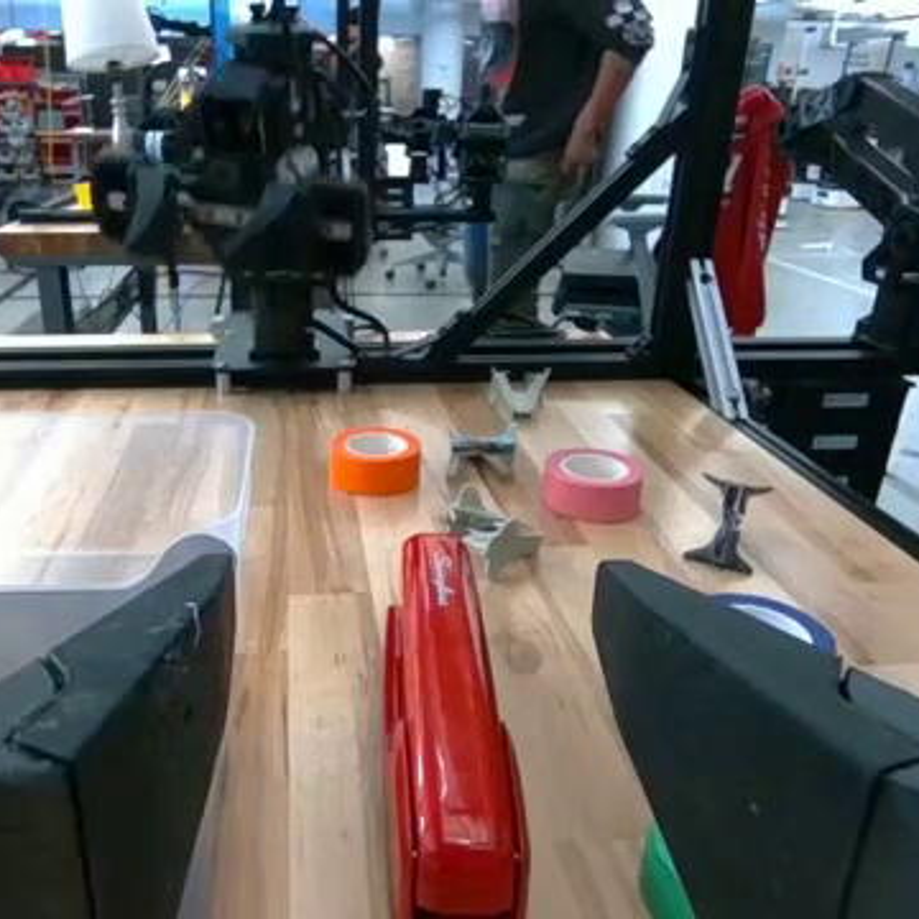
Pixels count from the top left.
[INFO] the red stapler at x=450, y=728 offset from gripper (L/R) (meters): right: 0.021
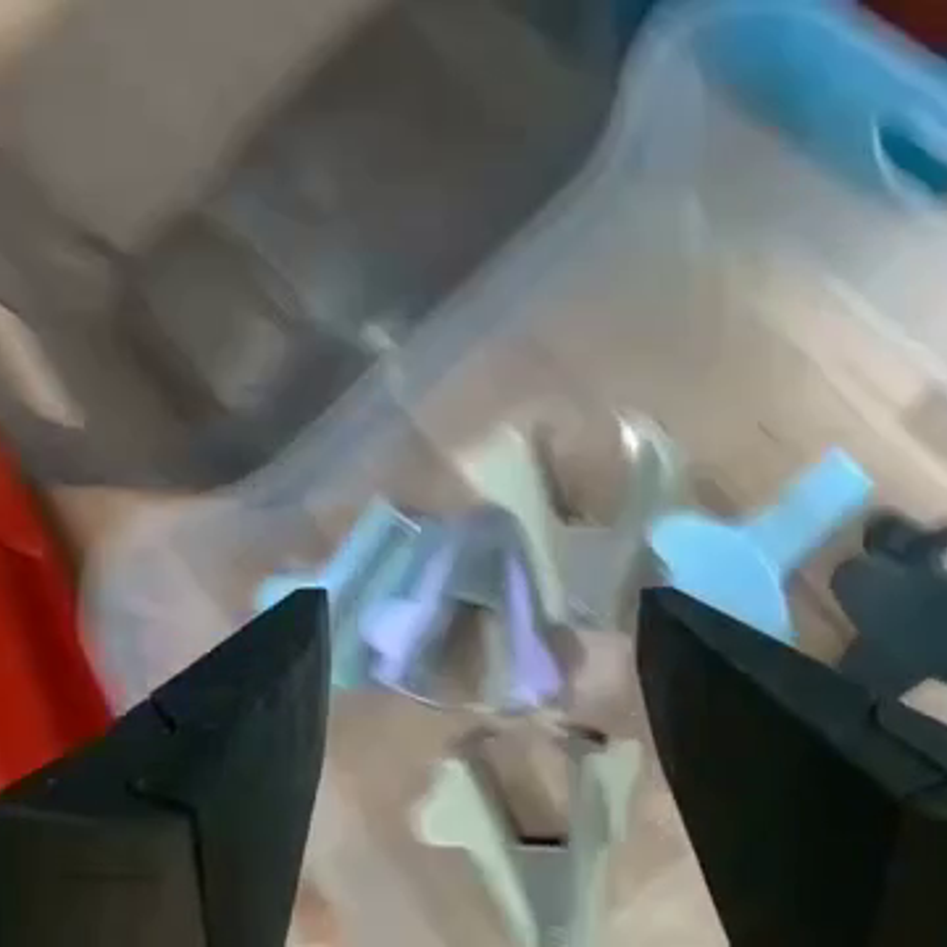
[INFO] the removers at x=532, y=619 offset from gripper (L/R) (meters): right: 0.019
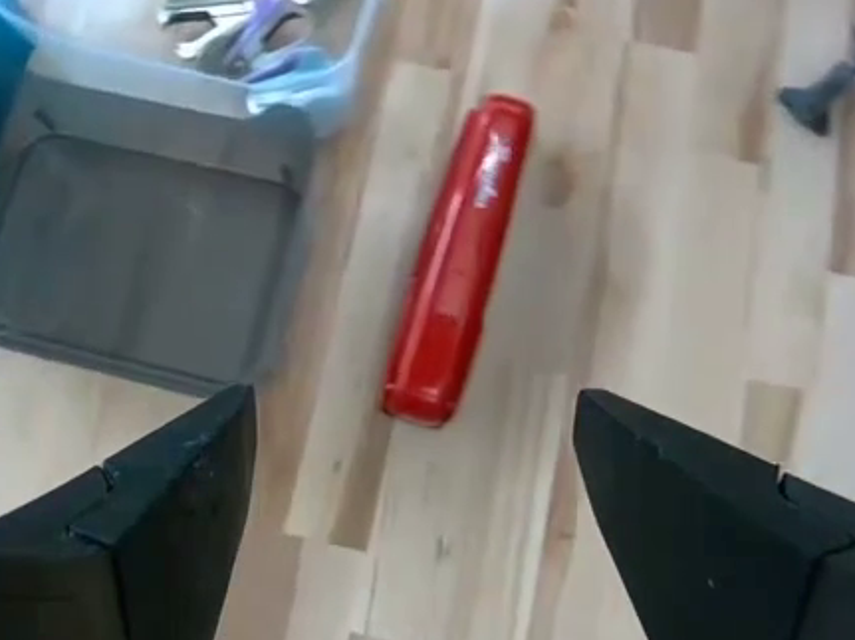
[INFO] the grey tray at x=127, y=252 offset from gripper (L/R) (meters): left: 0.143
